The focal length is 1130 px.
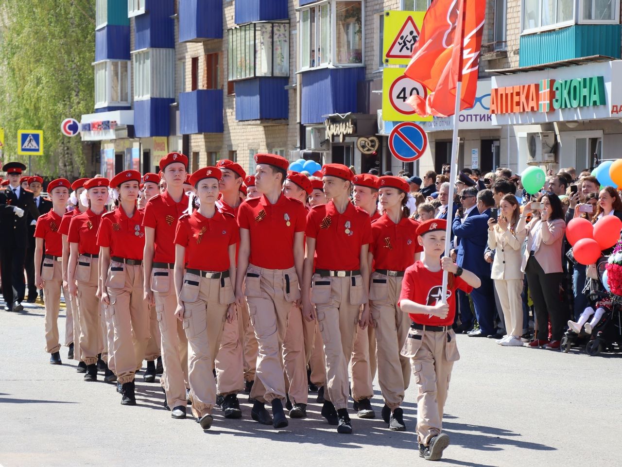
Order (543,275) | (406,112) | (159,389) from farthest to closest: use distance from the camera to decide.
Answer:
(406,112) → (543,275) → (159,389)

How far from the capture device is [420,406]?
7.94m

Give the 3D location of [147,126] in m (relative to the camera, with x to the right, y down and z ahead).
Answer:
(-6.35, -4.16, 44.06)

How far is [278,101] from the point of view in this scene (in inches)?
1352

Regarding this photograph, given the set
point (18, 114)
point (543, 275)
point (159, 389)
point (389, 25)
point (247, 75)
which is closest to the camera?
point (159, 389)

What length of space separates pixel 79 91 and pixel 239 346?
44500 millimetres

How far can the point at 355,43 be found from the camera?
2983cm

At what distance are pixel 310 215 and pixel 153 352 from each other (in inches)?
126

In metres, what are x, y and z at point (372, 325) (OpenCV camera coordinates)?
(0.51, 0.76, 9.31)

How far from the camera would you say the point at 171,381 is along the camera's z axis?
31.1ft

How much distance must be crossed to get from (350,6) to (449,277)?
22706 mm

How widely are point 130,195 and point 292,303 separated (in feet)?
7.61

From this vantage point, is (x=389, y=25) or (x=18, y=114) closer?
(x=389, y=25)

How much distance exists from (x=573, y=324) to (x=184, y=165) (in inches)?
218

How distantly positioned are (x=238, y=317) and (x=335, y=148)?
2140 centimetres

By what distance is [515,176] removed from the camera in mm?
17828

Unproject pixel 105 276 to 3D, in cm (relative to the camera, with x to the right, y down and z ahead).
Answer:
(-192, 40, 1056)

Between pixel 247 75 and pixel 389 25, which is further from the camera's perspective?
pixel 247 75

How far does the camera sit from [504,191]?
1477 centimetres

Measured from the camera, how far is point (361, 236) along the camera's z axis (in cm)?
925

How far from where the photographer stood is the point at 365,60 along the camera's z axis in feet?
96.8

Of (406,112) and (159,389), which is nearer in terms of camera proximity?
(159,389)

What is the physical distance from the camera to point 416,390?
11.0 metres
